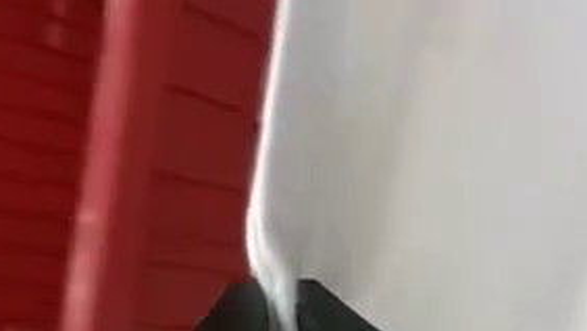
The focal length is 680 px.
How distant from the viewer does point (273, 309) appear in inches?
3.69

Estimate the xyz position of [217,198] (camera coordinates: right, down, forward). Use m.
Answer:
(-0.026, 0.011, 0.222)

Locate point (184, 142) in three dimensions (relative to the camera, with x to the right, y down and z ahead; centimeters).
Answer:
(-3.5, -0.7, 21.4)

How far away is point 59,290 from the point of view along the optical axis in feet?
1.948

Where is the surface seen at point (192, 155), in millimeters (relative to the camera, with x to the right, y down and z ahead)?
(-33, -3, 216)

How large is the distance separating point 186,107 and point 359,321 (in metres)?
0.139

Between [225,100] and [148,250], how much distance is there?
6.0 centimetres

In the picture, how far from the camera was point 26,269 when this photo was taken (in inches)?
22.61

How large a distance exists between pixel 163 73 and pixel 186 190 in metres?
0.037

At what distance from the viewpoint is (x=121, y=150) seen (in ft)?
0.639

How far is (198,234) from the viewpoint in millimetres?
214

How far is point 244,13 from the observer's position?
0.785 feet

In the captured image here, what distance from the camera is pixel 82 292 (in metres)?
0.187

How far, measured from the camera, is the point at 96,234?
190mm

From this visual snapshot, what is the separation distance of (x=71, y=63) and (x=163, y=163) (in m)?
0.455

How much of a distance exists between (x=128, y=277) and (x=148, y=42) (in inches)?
2.84

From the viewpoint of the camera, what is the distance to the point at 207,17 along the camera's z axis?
227 mm
